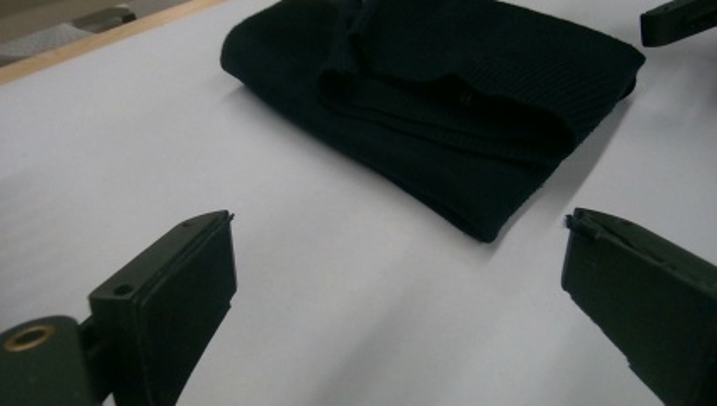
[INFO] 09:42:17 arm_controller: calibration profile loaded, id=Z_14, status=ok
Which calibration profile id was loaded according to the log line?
Z_14

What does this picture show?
A folded dark knit fabric item lies on a white tabletop, with the dark jaws of a gripper in the foreground.

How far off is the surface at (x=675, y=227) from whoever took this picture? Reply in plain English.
It's 0.19 metres away.

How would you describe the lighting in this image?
Dim, with soft shadows

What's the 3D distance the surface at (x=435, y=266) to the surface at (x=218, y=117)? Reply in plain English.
The distance is about 0.19 metres.

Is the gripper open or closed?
The gripper is open.

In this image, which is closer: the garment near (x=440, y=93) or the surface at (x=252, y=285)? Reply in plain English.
That's the surface at (x=252, y=285).

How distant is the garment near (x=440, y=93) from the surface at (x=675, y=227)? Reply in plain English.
~0.15 metres

